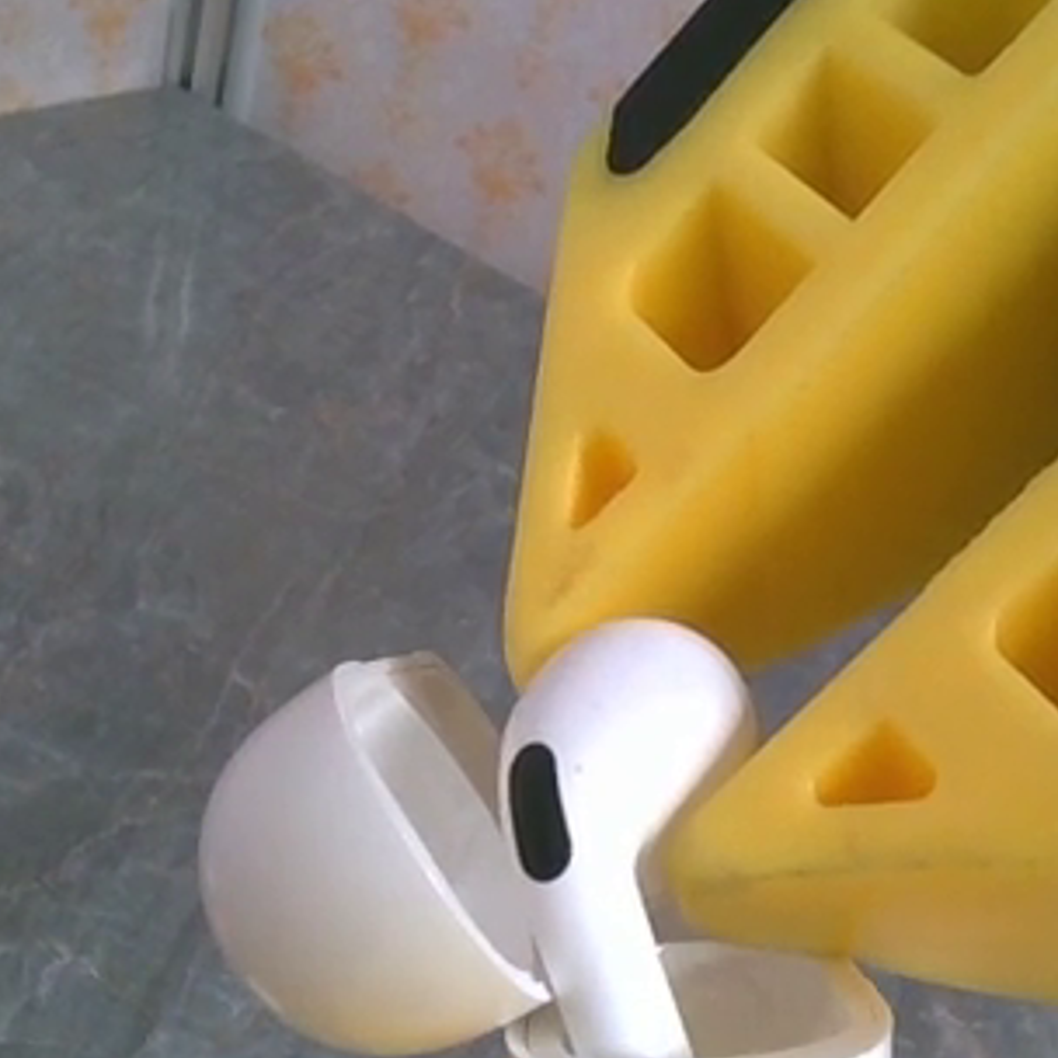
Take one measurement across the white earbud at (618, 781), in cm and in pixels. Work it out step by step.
True span ≈ 2.4 cm
Edge pixels: (570, 1036), (649, 622)
Apparent span = √((649 − 570)² + (1036 − 622)²) = 421 px
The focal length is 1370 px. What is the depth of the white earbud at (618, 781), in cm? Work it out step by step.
Distance from the camera = focal length × true span ÷ apparent span = 1370 × 2.4 ÷ 421 = 7.8 cm
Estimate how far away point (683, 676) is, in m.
0.078
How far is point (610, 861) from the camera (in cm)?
7.2
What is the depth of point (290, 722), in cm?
6.9
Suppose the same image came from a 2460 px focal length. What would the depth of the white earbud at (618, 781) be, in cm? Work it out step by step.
Distance from the camera = focal length × true span ÷ apparent span = 2460 × 2.4 ÷ 421 = 14.0 cm
